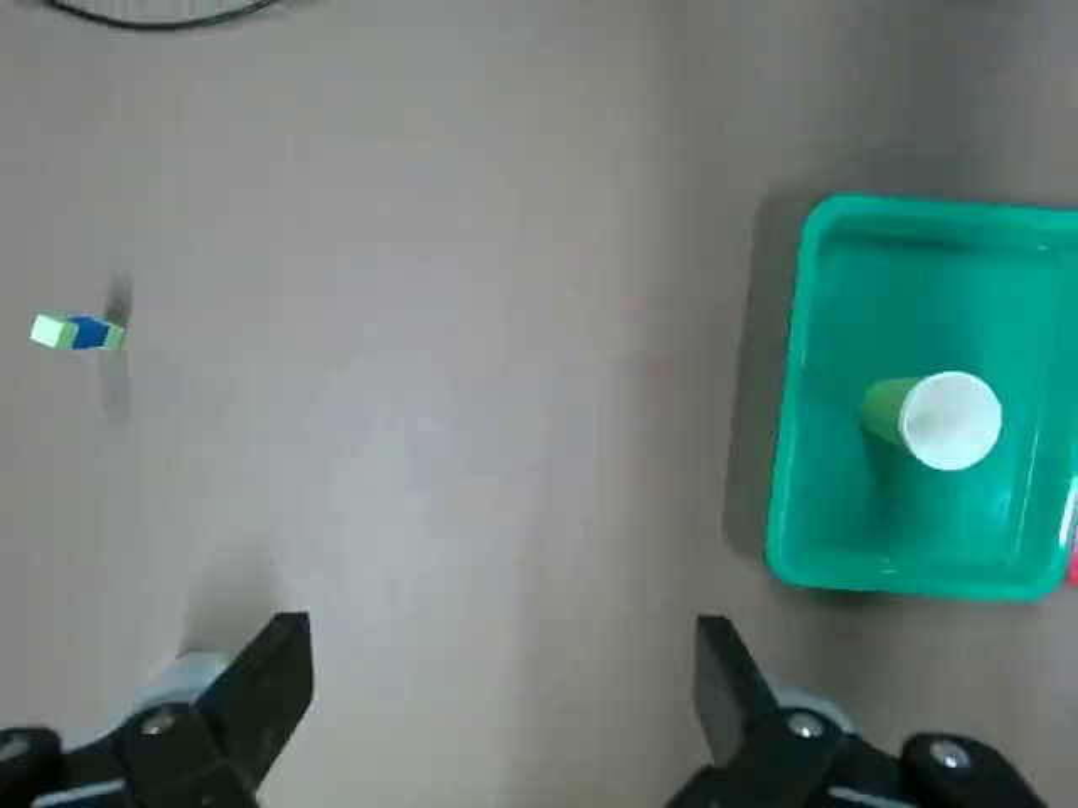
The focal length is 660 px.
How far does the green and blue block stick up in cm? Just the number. 8.7
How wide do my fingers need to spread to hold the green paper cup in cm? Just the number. 6.8
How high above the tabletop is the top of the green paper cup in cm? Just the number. 10.8
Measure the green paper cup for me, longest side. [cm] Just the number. 10.4
